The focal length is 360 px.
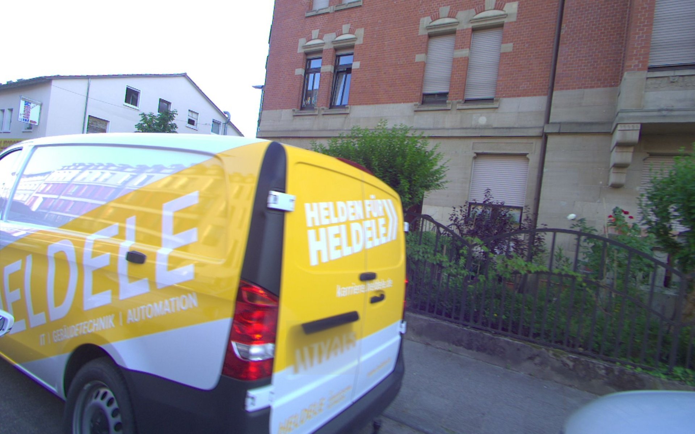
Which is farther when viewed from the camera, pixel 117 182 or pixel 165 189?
pixel 117 182

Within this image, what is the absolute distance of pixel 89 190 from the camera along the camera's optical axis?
6.93ft

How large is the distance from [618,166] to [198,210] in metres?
9.66

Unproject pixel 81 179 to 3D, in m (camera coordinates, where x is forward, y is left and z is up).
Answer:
(2.19, 1.64, 0.28)

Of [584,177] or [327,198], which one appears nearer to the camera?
[327,198]

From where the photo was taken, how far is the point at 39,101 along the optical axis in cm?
2363

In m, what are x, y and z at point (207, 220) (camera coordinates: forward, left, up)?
(1.65, 0.65, 0.03)

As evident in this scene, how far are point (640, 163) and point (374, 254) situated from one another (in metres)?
9.07

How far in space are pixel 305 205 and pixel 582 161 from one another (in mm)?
9433

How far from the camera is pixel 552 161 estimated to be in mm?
9137

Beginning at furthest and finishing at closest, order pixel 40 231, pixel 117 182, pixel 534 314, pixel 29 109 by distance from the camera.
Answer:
1. pixel 29 109
2. pixel 534 314
3. pixel 40 231
4. pixel 117 182

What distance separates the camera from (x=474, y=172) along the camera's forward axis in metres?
10.5

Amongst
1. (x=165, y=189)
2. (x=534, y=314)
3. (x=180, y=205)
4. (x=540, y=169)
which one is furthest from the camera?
(x=540, y=169)

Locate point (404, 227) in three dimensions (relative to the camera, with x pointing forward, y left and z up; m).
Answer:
(2.79, -0.43, 0.00)

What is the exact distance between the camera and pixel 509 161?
1010 cm

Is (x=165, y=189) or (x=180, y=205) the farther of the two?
(x=165, y=189)

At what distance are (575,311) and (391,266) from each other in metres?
2.86

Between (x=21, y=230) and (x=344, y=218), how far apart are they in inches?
84.0

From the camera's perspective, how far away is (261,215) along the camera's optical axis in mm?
1438

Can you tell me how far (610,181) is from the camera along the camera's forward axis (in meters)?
8.51

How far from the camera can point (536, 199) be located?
9385 millimetres

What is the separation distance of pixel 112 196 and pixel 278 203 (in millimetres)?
1234

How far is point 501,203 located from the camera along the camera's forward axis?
10.1 metres
